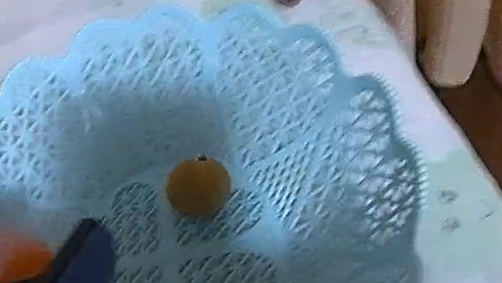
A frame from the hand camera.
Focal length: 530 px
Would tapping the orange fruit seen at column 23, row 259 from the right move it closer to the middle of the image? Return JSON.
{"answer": "no"}
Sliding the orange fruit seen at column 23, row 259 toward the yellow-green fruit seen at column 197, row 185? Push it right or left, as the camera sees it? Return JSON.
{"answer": "right"}
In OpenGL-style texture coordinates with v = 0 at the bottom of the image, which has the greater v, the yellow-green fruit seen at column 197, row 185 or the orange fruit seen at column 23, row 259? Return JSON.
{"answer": "the yellow-green fruit"}
